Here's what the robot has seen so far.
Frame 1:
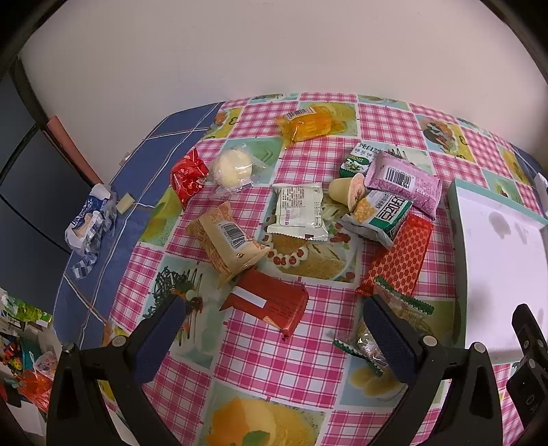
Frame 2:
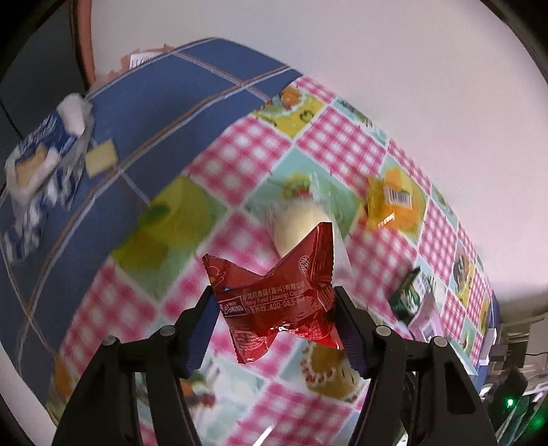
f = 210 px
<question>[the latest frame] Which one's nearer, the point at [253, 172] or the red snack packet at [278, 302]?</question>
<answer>Looks like the red snack packet at [278, 302].</answer>
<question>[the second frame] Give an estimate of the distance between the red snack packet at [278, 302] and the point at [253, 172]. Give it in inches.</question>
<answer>They're about 6.5 in apart.</answer>
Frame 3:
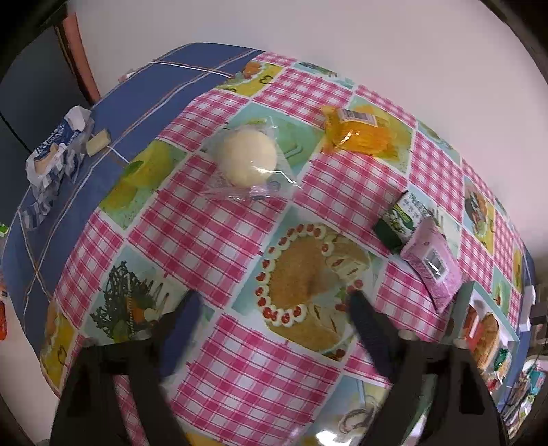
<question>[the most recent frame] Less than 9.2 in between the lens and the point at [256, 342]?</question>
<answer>Yes</answer>
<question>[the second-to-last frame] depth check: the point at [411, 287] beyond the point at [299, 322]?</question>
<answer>Yes</answer>
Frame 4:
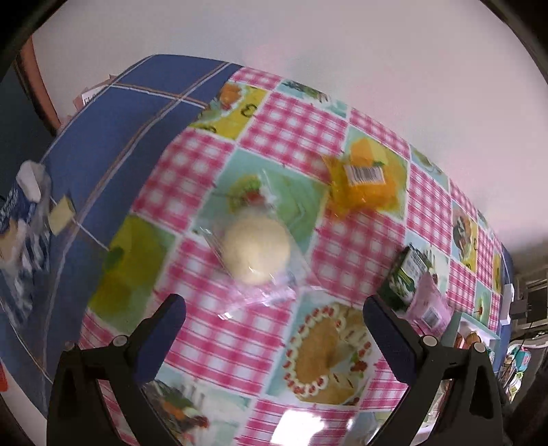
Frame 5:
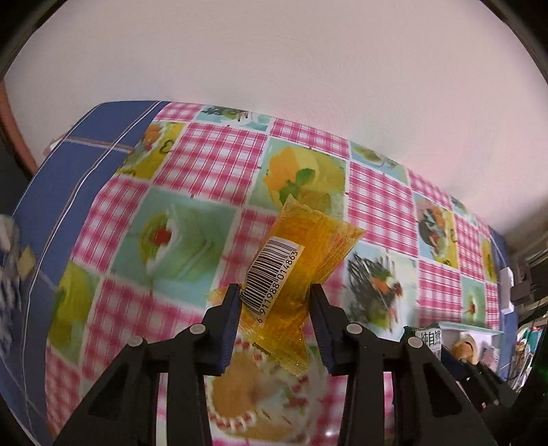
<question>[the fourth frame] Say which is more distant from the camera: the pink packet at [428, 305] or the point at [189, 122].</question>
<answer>That's the point at [189, 122].</answer>
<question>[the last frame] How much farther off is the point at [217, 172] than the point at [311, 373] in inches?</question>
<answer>Roughly 3.2 in farther from the camera.</answer>
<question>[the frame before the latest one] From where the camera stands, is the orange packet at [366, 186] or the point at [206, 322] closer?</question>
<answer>The point at [206, 322].</answer>
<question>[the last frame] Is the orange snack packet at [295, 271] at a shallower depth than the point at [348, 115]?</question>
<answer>Yes</answer>
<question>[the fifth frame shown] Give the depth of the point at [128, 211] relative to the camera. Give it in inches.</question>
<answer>That's 8.2 in.</answer>
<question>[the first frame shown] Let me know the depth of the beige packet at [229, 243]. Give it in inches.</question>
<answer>The depth is 8.1 in.</answer>
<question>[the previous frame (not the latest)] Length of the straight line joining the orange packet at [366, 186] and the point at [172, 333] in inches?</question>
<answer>I'd say 8.3 in.</answer>
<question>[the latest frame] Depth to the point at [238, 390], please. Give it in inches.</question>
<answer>That's 6.0 in.</answer>
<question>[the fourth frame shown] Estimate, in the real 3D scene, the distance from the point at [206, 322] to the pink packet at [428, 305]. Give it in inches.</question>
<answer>About 9.4 in, straight-line.</answer>
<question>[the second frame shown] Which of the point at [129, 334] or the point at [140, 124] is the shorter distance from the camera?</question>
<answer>The point at [129, 334].</answer>
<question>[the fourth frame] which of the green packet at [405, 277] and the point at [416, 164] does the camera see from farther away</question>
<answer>The point at [416, 164] is deeper.</answer>
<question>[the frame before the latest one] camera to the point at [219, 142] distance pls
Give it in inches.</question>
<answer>9.1 in from the camera.</answer>
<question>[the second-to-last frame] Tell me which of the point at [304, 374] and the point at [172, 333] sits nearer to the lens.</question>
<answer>The point at [172, 333] sits closer.</answer>
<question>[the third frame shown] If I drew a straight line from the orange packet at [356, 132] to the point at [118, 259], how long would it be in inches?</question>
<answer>I'd say 11.5 in.</answer>
